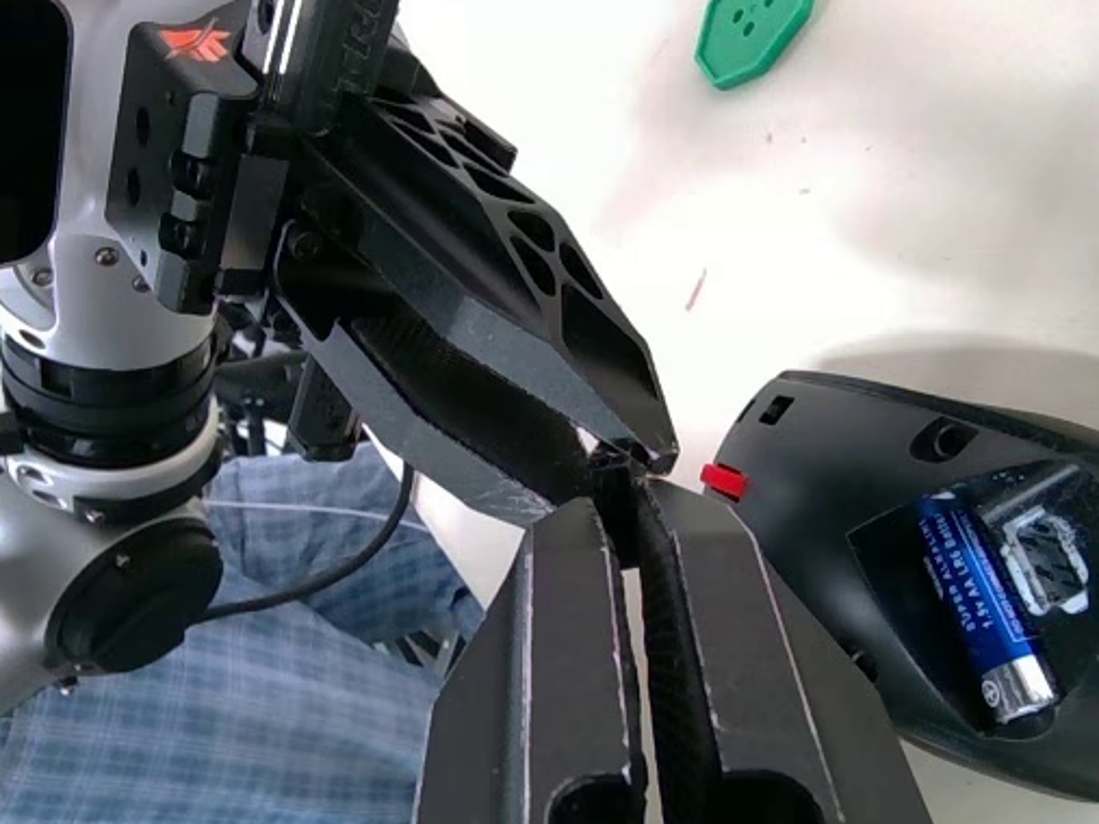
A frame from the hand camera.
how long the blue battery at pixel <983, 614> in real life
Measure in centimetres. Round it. About 4cm.
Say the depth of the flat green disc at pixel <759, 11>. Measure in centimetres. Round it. About 25cm.
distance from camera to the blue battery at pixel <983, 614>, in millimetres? About 141mm.
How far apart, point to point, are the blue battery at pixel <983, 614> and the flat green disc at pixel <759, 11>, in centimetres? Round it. About 20cm.
